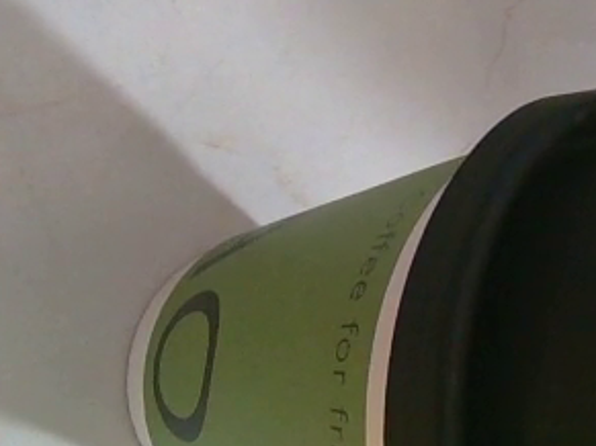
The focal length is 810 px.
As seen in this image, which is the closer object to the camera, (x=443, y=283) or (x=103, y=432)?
(x=443, y=283)

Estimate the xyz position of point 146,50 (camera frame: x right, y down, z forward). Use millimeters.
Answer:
(-33, -38, 187)

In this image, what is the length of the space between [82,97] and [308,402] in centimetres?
9.7

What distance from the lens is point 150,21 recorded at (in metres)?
0.189

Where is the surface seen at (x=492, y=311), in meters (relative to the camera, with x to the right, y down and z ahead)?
(0.022, 0.010, 0.090)

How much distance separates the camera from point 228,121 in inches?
7.76

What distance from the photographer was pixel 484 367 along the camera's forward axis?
88 millimetres

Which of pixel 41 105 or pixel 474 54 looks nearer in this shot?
pixel 41 105

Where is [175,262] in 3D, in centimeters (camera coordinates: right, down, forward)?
(-2.7, 0.9, 18.6)

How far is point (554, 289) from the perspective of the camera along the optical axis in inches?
3.36

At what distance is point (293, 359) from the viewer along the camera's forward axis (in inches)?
4.56

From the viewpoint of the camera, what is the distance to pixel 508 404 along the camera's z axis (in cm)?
8.5

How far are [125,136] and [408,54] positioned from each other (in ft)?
0.293

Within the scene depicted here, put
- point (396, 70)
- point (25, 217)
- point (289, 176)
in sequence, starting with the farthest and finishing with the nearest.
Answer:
point (396, 70), point (289, 176), point (25, 217)

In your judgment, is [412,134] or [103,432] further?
[412,134]

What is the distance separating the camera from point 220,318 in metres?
0.145

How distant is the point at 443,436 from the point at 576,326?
0.061ft

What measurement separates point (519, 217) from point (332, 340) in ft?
0.099

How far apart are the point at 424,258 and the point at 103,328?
0.100 meters

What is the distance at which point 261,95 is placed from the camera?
0.666ft

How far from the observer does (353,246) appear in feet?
0.378

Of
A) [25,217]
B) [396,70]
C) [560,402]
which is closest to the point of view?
[560,402]

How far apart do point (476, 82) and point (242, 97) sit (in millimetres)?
84
